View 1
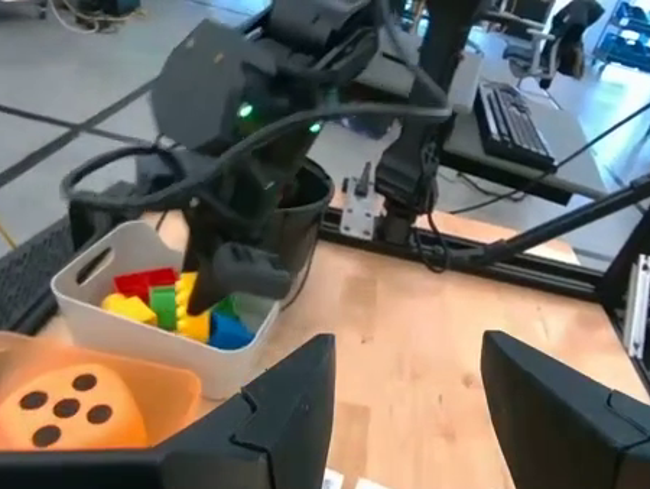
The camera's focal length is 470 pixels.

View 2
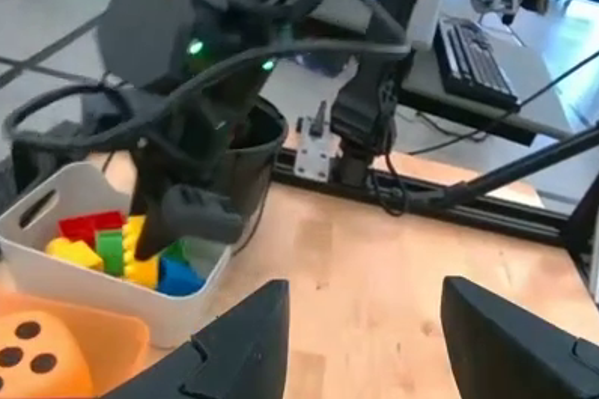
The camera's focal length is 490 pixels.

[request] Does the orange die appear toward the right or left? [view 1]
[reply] left
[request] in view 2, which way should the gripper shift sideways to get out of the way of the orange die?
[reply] right
